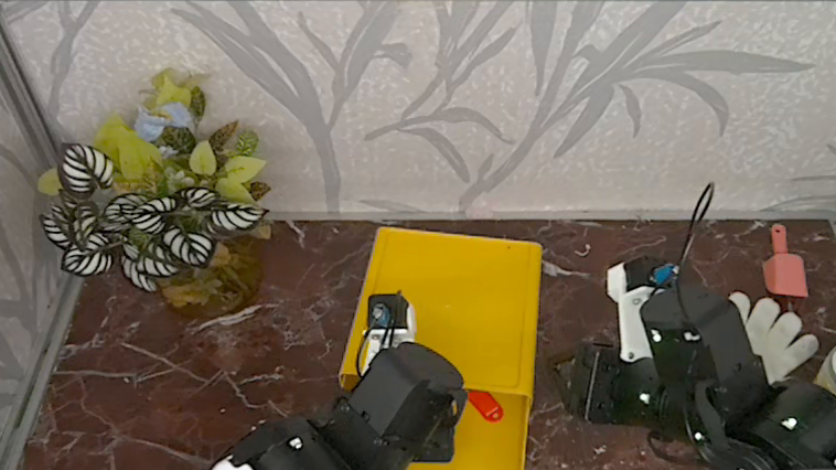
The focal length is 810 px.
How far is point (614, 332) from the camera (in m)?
1.10
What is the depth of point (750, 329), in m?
1.10
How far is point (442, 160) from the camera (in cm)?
119.9
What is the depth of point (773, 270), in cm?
114.2
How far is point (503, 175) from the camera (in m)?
1.22
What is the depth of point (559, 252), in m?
1.19
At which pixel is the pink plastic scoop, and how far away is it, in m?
(786, 277), 1.132 m
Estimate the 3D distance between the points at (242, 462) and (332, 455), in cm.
6.5
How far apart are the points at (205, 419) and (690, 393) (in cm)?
62.8
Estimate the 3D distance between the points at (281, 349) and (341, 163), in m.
0.30
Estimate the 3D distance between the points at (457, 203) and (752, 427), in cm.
76.4
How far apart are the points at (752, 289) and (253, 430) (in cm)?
83.1
